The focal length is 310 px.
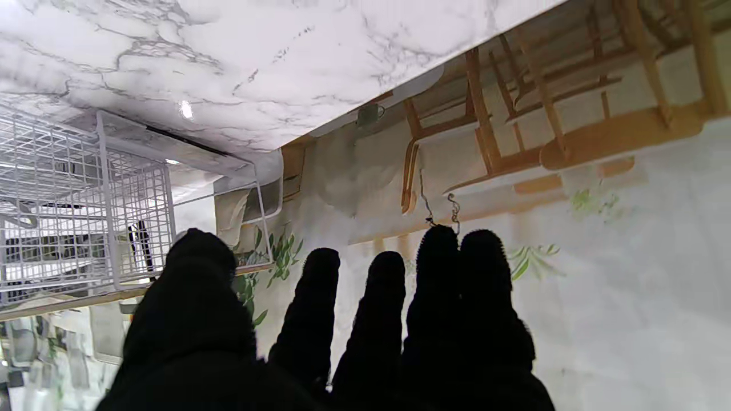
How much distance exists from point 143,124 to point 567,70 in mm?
607

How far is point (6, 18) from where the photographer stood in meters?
0.186

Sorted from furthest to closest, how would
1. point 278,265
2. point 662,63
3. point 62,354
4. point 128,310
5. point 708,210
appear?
1. point 62,354
2. point 128,310
3. point 278,265
4. point 662,63
5. point 708,210

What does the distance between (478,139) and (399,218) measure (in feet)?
0.660

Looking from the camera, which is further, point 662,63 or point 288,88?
point 662,63

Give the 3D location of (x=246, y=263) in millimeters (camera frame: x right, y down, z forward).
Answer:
(-341, 137, 947)

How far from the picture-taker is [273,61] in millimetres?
278

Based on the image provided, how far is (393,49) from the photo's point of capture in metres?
0.293

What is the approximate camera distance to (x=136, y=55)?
0.782ft

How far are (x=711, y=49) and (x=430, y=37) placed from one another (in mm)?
411

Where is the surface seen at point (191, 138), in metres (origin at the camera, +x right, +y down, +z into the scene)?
(-0.215, -0.102, 0.399)

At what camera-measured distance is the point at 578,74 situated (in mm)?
483

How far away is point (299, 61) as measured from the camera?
28.5 centimetres

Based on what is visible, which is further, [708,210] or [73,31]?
[708,210]

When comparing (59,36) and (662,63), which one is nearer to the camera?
(59,36)

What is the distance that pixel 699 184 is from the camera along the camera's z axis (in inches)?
14.46

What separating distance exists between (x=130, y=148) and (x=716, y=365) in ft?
2.220

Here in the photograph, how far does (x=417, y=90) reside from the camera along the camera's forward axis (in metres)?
0.676

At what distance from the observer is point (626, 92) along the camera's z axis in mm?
437

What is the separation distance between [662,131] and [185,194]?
81.0cm

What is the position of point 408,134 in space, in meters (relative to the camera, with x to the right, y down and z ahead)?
(0.102, -0.175, 0.650)

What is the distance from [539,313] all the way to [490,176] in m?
0.223

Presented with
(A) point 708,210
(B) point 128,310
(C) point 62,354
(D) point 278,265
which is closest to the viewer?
(A) point 708,210
